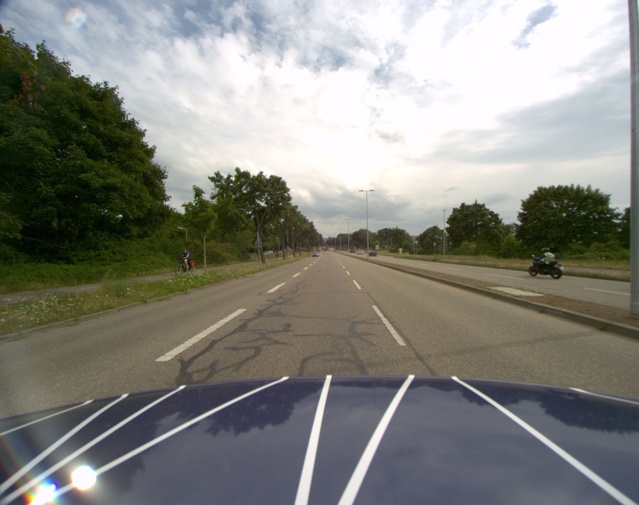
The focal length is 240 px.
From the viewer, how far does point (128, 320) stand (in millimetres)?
7086

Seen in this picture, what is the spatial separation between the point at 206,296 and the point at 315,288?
4672 millimetres

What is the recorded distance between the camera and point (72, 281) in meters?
12.5

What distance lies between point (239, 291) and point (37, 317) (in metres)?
5.99

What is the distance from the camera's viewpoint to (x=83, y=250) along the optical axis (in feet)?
47.8

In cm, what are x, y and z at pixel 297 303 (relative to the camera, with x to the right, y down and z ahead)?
(-71, 168, 803)

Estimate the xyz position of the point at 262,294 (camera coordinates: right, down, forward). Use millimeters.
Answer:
(-2330, 1744, 10151)

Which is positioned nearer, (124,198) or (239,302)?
(239,302)

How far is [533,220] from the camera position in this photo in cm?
3674

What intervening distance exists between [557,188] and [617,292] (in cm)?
3981

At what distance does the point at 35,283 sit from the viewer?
1154cm

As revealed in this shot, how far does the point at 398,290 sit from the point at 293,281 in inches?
247

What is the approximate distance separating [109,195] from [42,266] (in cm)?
447

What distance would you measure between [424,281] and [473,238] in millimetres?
48196

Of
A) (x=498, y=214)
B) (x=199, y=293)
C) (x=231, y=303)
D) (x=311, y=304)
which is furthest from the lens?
(x=498, y=214)

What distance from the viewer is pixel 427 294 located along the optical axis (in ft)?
28.6

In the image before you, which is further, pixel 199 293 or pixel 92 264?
pixel 92 264

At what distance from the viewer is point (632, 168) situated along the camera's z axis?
4.03 meters

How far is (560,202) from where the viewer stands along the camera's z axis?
35.1 metres

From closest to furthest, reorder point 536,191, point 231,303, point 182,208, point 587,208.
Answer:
point 231,303 < point 182,208 < point 587,208 < point 536,191

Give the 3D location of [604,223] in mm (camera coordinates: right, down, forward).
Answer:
(40136, -4143, 32595)

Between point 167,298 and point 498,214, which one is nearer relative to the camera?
point 167,298

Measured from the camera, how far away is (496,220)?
143 ft
